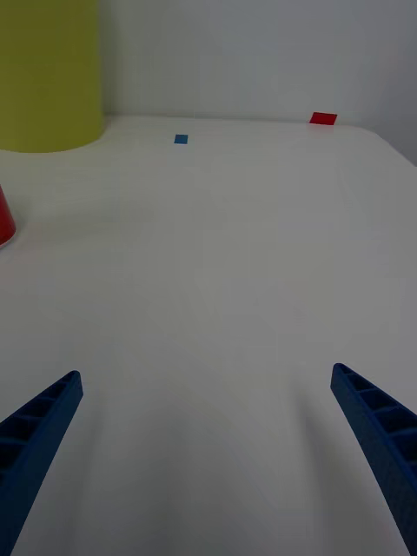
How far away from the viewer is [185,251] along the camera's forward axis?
29.4 centimetres

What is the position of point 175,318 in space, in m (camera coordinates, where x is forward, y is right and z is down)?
(0.236, -0.021, 0.026)

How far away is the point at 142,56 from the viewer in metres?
0.517

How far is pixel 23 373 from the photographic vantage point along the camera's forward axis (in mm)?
196

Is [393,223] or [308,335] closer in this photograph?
[308,335]

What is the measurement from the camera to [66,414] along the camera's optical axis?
0.420ft

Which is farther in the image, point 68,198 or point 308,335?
point 68,198

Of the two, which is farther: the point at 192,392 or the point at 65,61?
the point at 65,61

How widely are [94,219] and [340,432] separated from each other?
0.878ft

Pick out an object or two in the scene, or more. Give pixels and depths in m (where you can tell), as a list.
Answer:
- green bin [48, 78]: 0.385 m
- can [4, 218]

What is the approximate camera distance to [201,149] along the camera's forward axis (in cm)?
47.5

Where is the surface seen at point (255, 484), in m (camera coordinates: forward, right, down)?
(0.160, 0.024, 0.097)

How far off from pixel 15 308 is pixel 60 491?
0.420 feet

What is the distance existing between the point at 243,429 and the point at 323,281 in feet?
0.471

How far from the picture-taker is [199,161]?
1.453 feet

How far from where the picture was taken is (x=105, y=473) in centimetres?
16.0

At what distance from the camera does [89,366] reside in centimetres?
20.3

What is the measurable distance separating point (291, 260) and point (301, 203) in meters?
0.107
